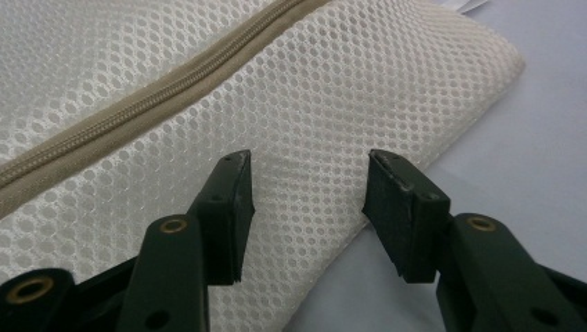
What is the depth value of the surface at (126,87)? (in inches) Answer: Somewhere near 5.1 inches.
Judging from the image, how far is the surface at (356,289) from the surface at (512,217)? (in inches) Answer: Roughly 2.4 inches in a straight line.
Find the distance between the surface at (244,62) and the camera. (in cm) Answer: That's 12.4 centimeters.
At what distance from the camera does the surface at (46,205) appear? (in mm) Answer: Its depth is about 99 millimeters.
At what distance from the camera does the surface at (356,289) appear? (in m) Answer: 0.110 meters.
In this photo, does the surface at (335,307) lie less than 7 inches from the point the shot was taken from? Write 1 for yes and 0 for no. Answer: 1
